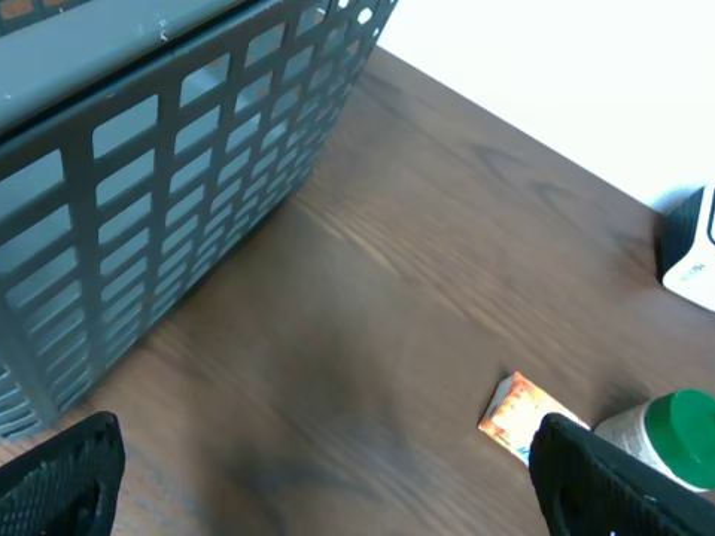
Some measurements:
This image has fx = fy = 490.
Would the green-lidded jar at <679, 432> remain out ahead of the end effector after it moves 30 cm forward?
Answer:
no
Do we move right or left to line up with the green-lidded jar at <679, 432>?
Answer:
right
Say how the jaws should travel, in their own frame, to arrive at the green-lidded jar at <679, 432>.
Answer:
right 24.7 cm, then down 17.6 cm, then forward 17.8 cm
